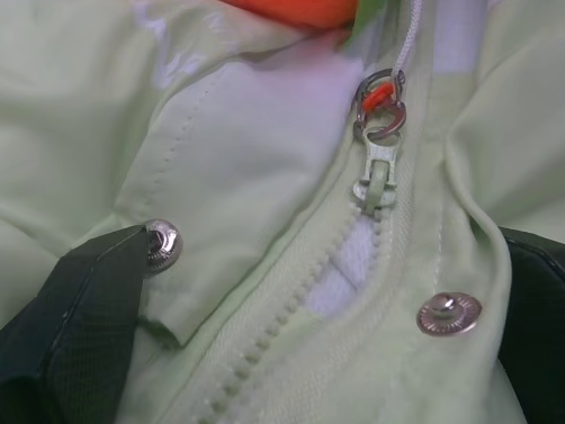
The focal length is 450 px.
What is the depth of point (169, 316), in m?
0.092
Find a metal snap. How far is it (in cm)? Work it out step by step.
Location: (447, 314)
Edge pixels: (418, 314), (480, 314)
Size in pixels = 480 - 418 = 62 px
Physical size ≈ 1.1 cm
Distance = focal length * physical size / size in pixels = 450 * 1.1 / 62 = 8.0 cm
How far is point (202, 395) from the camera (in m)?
0.082
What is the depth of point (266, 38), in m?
0.129
